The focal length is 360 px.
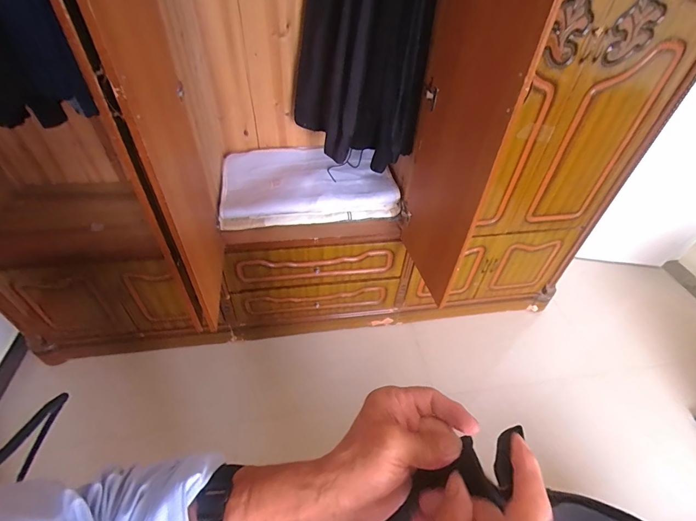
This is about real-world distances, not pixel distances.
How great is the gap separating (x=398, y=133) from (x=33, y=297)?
137.3 cm

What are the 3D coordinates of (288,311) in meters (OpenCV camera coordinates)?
(-0.255, 0.220, 1.524)

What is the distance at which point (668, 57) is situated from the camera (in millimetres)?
1005

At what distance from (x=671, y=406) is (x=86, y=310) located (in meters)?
2.572

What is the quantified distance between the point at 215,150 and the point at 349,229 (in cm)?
59.0

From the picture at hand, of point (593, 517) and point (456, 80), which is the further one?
point (456, 80)

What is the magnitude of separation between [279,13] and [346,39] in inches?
12.70

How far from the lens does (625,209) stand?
6.889 ft

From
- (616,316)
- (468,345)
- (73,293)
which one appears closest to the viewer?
(73,293)

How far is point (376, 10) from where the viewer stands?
97.5 centimetres

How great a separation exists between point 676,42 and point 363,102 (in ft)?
2.879

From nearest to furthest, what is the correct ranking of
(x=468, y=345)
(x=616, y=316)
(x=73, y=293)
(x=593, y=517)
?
(x=593, y=517) → (x=73, y=293) → (x=468, y=345) → (x=616, y=316)

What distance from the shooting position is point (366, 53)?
1.049m

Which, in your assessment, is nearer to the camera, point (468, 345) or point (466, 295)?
point (466, 295)

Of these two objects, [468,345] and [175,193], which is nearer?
[175,193]

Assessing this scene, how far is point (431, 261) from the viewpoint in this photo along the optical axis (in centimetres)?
116.2

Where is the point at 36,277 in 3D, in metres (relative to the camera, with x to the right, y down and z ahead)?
(-1.038, 0.056, 1.184)

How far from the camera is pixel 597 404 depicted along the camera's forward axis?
1827 millimetres

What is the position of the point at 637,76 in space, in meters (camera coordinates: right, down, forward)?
(0.840, -0.534, 1.033)

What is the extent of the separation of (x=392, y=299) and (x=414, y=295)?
99mm

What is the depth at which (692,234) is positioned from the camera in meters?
1.943

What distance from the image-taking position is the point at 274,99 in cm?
133.2

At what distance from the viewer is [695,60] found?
102.2 cm
